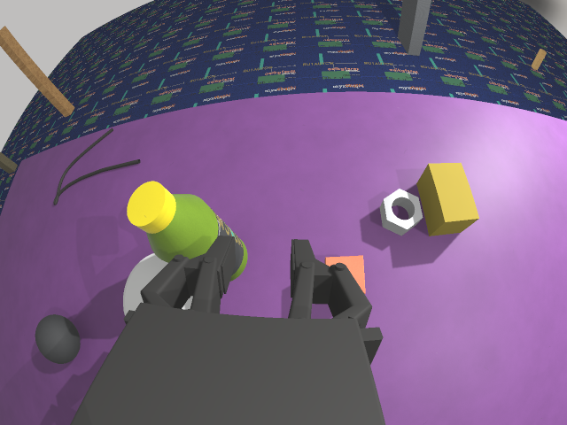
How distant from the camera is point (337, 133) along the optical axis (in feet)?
1.003

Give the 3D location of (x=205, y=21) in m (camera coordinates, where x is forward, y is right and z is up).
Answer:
(1.980, -0.782, 1.903)

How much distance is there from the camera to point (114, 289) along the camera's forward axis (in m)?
0.265

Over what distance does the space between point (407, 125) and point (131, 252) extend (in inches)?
15.40

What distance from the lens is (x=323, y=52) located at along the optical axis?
144.7 centimetres

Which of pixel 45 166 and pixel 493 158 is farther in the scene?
pixel 45 166

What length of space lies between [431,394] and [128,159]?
1.634ft

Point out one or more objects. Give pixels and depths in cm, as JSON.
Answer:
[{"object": "bottle", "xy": [180, 224], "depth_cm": 15.4}, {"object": "ball", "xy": [58, 339], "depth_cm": 19.4}, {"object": "block", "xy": [446, 198], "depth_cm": 20.9}, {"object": "nut", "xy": [406, 204], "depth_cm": 24.6}]

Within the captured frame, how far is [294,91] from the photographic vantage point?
1315 millimetres

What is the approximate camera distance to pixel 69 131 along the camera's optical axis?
1.649 metres

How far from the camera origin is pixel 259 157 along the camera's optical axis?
0.307m

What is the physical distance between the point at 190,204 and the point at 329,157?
0.183 meters

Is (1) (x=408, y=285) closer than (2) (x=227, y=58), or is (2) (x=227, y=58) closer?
(1) (x=408, y=285)

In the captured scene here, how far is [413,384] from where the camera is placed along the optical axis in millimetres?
183

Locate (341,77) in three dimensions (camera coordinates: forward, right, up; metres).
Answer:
(1.320, 0.336, 0.783)

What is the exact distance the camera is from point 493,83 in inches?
46.88

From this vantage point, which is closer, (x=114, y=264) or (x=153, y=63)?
(x=114, y=264)

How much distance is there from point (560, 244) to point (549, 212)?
0.159ft
